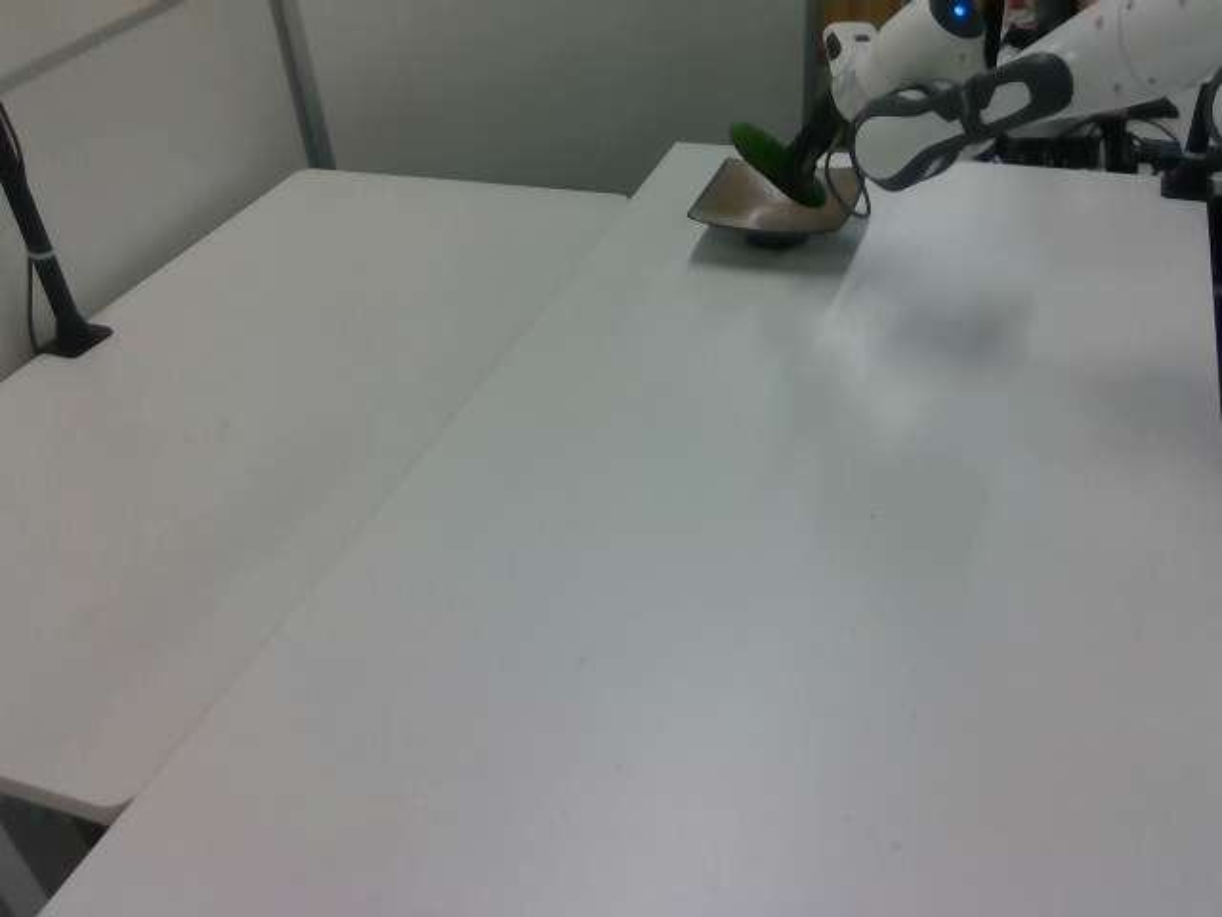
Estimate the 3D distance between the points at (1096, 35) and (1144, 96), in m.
0.074
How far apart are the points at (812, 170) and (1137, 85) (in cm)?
44.6
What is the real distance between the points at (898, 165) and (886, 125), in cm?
4.4
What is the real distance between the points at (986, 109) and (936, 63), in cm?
14.3
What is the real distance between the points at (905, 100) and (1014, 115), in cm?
14.0
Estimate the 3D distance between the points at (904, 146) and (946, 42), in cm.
12.4
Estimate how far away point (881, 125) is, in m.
1.243
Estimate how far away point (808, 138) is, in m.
1.475
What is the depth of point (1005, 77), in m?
1.132
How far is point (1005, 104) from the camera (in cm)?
114.0
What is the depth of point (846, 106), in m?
1.375
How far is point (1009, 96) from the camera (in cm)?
113.4
